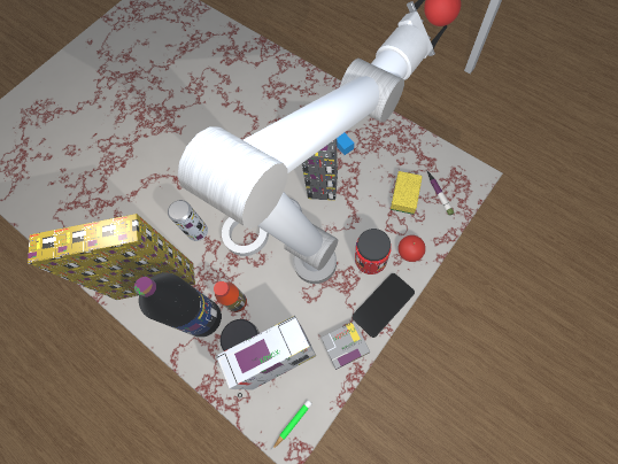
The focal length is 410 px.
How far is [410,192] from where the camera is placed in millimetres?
1012

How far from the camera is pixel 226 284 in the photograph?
2.821 feet

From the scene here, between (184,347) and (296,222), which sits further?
(184,347)

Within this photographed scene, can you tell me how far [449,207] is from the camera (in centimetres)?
101.5

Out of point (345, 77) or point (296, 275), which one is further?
point (296, 275)

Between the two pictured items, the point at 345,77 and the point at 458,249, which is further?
the point at 458,249

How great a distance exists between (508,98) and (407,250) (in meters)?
1.389

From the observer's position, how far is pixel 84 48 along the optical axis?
1319 mm

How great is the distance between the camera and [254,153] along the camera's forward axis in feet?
1.378

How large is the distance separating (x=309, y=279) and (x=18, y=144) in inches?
36.54

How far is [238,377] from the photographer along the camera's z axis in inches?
28.67

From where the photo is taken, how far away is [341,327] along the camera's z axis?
0.917m

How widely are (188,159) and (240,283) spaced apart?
2.016ft

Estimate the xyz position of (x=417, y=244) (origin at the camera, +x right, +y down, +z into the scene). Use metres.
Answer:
(0.250, 0.028, 0.942)

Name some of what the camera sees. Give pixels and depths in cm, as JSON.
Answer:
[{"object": "box", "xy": [322, 174], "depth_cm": 93.9}]

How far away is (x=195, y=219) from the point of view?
970mm

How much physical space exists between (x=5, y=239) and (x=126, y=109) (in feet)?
3.545

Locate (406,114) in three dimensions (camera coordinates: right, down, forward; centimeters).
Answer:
(45.8, -55.4, 193.0)
